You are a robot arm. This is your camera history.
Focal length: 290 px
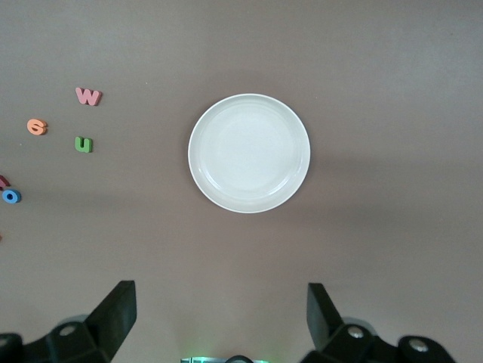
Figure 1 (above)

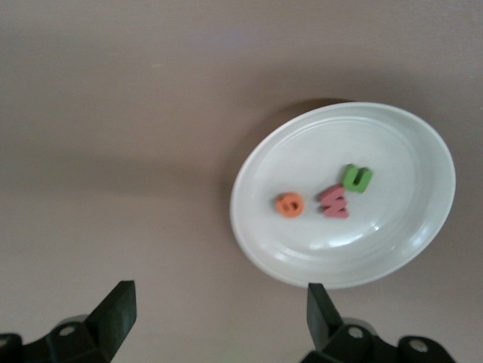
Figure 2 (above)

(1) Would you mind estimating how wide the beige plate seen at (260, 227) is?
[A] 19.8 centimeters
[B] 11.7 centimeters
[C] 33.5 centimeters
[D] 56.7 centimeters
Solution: A
